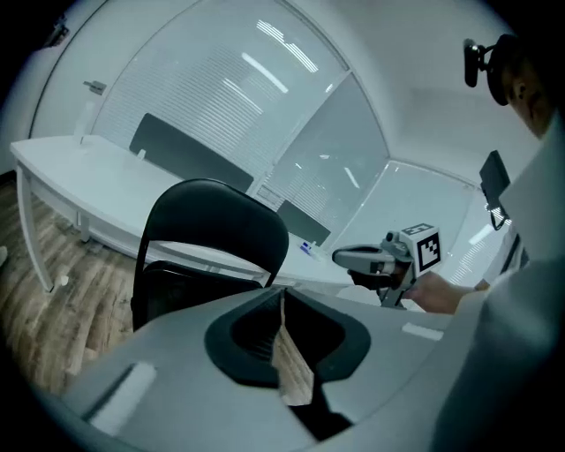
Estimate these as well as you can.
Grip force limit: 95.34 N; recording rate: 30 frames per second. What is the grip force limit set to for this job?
95.34 N
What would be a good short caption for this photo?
Gripper's view of an office room
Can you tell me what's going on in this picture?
A fisheye view from a gripper shows a black chair and a white desk in a room with glass walls and blinds, with a person at the right holding a device that has a square marker on it.
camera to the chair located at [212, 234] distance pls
340 millimeters
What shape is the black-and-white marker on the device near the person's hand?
Square
